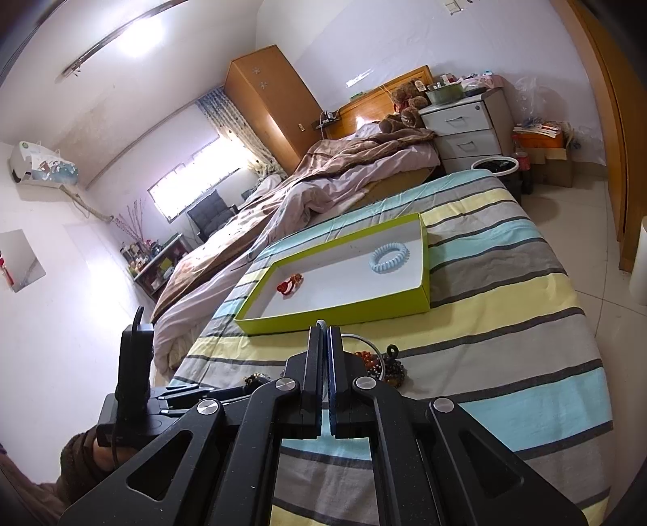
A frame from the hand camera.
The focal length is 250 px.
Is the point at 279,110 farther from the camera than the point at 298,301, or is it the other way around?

point at 279,110

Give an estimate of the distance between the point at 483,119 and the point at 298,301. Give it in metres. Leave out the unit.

1.16

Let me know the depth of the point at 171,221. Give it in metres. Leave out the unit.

2.60

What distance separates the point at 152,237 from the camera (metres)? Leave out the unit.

2.52

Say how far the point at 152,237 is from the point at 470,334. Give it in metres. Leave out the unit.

3.24

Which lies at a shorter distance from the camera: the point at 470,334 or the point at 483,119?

point at 470,334

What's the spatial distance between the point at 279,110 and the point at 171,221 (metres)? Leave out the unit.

1.81

